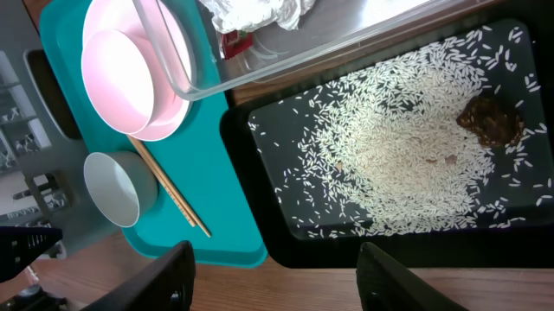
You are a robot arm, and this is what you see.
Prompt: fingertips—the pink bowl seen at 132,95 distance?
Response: 36.5 centimeters.

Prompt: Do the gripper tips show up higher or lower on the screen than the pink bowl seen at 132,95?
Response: Lower.

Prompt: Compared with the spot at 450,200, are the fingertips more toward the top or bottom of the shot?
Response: Bottom.

